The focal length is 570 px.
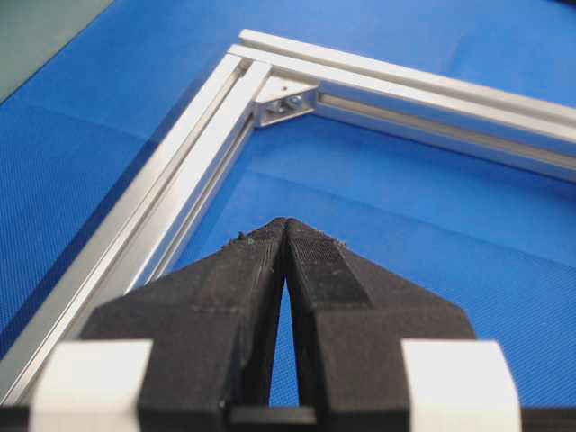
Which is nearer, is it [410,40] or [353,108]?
[353,108]

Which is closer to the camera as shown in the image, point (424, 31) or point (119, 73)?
point (119, 73)

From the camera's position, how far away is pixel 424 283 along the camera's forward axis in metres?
0.277

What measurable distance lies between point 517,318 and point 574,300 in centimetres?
3.4

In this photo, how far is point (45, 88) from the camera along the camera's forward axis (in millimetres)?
363

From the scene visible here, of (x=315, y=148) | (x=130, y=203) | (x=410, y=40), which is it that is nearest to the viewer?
(x=130, y=203)

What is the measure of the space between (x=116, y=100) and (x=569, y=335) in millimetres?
284

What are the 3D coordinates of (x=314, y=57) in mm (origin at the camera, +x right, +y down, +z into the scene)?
(23, -97, 357)

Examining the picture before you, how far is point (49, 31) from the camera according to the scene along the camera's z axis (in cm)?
40.6

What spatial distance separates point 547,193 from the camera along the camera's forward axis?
32.1 centimetres

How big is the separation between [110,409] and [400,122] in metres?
0.301

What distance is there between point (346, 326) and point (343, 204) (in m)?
0.239

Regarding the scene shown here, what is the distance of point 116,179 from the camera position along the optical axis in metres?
0.313

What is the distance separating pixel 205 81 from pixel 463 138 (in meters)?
0.167

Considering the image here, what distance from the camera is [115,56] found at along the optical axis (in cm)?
38.9

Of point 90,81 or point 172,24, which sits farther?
point 172,24

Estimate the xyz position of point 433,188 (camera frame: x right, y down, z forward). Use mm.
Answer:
(87, -13, 320)

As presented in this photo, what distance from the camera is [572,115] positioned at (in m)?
0.314

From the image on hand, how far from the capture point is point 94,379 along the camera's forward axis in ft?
0.208

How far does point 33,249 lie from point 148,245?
0.064m

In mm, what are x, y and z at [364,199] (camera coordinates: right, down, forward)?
(47, -7, 312)

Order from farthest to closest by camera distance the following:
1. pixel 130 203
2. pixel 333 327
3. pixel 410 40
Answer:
pixel 410 40, pixel 130 203, pixel 333 327

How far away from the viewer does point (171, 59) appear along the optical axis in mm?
389
